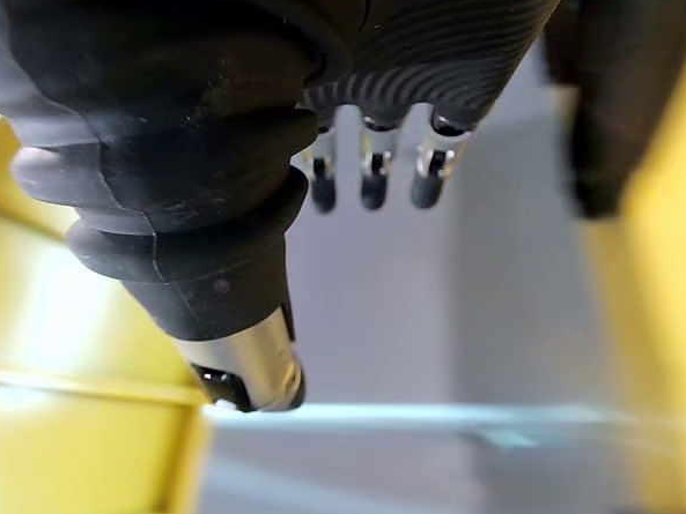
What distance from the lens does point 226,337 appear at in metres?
0.082

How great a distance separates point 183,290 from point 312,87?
0.059 metres

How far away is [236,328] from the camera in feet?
0.267

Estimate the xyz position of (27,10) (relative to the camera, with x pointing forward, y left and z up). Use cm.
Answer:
(3.9, 3.6, 2.8)

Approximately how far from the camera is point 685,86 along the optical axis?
9.56 inches

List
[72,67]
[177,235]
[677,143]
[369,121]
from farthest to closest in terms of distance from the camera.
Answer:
[677,143], [369,121], [177,235], [72,67]

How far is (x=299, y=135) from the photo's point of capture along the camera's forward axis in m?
0.074

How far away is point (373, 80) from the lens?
10.3 centimetres

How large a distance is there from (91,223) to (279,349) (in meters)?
0.055

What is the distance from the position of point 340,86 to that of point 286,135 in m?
0.052

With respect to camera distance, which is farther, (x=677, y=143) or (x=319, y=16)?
(x=677, y=143)

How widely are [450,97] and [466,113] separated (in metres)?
0.015

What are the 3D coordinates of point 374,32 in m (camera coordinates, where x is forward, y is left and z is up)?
(0.086, -0.007, 0.054)

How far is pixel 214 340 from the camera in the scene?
0.081 meters

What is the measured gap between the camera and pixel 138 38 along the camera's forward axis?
0.142ft

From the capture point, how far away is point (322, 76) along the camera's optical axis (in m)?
0.080

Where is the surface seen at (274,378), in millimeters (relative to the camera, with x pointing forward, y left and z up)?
(101, 20, -36)

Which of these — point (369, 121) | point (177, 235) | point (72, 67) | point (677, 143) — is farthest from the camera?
point (677, 143)

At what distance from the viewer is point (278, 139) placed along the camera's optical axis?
0.067m

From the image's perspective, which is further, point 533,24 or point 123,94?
point 533,24

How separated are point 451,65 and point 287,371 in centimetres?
9.9

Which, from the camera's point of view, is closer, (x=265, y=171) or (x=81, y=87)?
(x=81, y=87)
